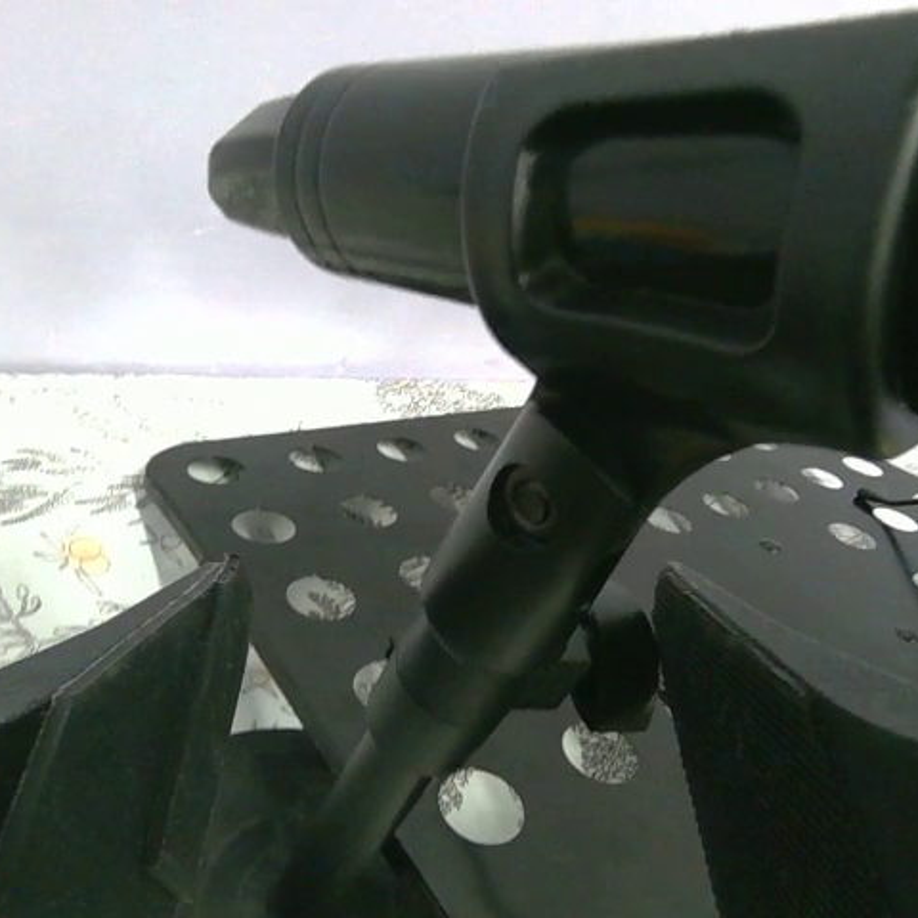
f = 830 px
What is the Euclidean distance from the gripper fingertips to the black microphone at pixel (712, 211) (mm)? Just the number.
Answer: 88
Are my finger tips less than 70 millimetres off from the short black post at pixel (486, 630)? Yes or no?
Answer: Yes
